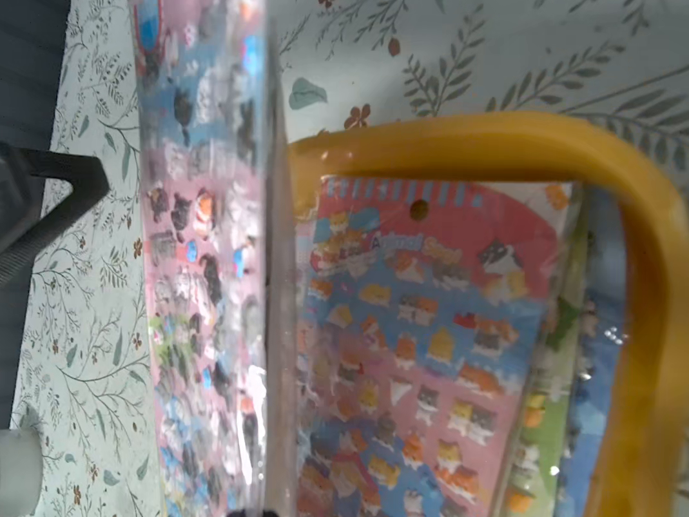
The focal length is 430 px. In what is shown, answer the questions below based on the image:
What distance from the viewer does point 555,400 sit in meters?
0.140

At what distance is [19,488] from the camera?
417mm

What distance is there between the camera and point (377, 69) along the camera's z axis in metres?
0.243

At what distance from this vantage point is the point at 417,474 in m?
0.151

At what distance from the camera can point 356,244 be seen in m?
0.175

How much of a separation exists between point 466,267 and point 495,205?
1.9 cm

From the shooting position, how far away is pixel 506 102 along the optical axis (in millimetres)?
203

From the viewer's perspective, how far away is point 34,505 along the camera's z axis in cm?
43.7

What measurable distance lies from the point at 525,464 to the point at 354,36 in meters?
0.213

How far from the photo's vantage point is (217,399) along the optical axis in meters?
0.107

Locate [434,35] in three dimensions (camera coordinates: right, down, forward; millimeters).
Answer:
(39, -98, 227)

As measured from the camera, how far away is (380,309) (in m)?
0.165

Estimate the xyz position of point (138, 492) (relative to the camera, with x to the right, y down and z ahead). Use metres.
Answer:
(-0.170, 0.181, 0.323)

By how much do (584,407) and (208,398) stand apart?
4.33 inches

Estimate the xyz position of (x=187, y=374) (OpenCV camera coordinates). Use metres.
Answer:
(-0.048, 0.033, 0.123)

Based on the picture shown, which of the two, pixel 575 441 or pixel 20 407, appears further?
pixel 20 407

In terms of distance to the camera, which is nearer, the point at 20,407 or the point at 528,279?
the point at 528,279

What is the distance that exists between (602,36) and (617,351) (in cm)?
11.2

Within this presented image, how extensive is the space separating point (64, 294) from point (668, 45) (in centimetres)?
52.8

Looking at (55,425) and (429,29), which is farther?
(55,425)

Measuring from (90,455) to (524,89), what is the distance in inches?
17.33

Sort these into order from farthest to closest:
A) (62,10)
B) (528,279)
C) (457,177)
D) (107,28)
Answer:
1. (62,10)
2. (107,28)
3. (457,177)
4. (528,279)

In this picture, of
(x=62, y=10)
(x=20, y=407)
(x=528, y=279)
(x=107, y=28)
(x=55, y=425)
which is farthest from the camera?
(x=62, y=10)
